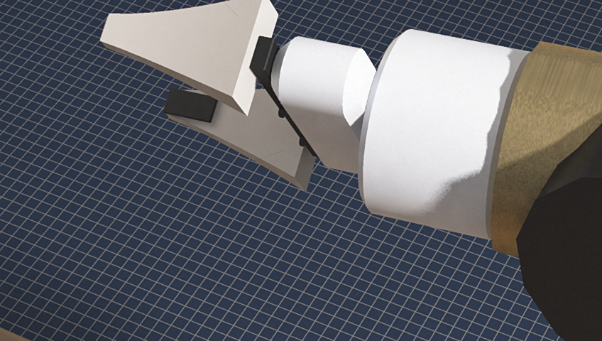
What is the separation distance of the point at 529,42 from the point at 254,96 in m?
1.514

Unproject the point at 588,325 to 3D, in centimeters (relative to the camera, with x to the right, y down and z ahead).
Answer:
(10.0, 5.4, 59.8)

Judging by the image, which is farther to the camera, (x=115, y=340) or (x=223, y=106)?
(x=115, y=340)

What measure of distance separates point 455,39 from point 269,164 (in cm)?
10.4

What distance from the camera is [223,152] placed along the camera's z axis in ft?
6.697

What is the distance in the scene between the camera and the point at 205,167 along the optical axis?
2024 mm

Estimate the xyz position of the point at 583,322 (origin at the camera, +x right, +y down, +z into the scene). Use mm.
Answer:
(98, 53, 598)

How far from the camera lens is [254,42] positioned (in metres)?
0.602

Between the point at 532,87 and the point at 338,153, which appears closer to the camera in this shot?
the point at 532,87

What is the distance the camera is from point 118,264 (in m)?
1.920

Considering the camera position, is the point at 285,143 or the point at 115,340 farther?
the point at 115,340

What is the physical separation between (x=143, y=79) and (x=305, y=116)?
1.531 m

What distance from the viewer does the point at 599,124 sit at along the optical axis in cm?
58.0

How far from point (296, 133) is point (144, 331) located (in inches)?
47.02

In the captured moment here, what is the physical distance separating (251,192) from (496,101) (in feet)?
4.617

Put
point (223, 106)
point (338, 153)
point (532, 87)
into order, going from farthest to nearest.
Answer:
point (223, 106) → point (338, 153) → point (532, 87)

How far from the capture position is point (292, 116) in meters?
0.621

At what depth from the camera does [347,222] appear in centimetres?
196.0

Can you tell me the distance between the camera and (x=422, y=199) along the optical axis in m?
0.609

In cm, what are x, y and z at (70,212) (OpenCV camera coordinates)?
(-26.5, 4.8, 197.7)

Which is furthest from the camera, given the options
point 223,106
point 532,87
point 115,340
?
point 115,340

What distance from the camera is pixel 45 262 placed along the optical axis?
6.312 feet

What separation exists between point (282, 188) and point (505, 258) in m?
0.274
